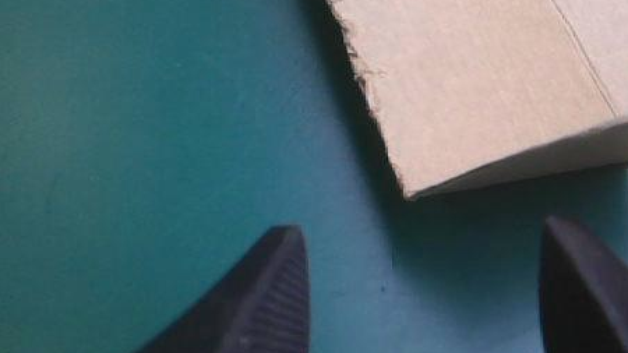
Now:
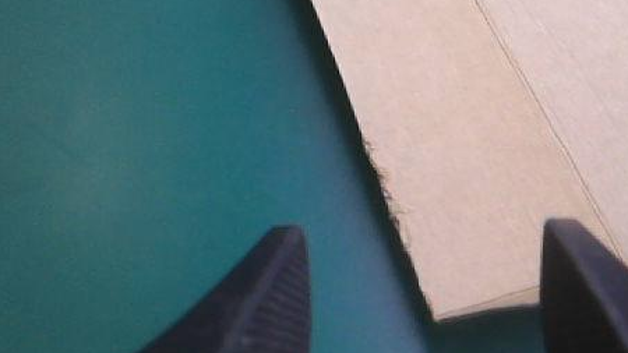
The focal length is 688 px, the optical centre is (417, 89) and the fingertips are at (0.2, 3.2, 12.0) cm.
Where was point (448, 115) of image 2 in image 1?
out of view
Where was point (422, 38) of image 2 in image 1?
out of view
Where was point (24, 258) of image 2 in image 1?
out of view
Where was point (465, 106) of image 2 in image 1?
out of view
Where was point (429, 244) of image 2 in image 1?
[402, 111]
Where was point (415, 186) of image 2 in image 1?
[387, 45]
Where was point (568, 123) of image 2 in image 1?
out of view
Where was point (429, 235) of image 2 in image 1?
[402, 100]
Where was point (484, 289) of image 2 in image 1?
[470, 165]
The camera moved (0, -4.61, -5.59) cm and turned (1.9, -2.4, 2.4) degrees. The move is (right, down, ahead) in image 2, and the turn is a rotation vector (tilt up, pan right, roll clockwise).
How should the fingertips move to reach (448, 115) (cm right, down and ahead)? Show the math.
Same point in image 1: out of view, so can't triangulate
Depth by eye ≈ 30.6 cm
Right of the camera = (x − centre x) × depth ÷ focal length = (448 − 417) × 30.6 ÷ 688 = 1.4 cm
Down from the camera = (y − centre y) × depth ÷ focal length = (115 − 89) × 30.6 ÷ 688 = 1.2 cm
From the fingertips = (right, down, depth) − fingertips = (1.4, 1.2, 30.6) − (0.2, 3.2, 12.0) = (1.2, -2.0, 18.6) cm
If I closed now, would that point be between the fingertips? no
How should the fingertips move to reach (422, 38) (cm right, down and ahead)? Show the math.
Same point in image 1: out of view, so can't triangulate
Depth by eye ≈ 32.8 cm
Right of the camera = (x − centre x) × depth ÷ focal length = (422 − 417) × 32.8 ÷ 688 = 0.2 cm
Down from the camera = (y − centre y) × depth ÷ focal length = (38 − 89) × 32.8 ÷ 688 = -2.4 cm
From the fingertips = (right, down, depth) − fingertips = (0.2, -2.4, 32.8) − (0.2, 3.2, 12.0) = (0.0, -5.6, 20.8) cm
If I closed now, would that point be between the fingertips? no
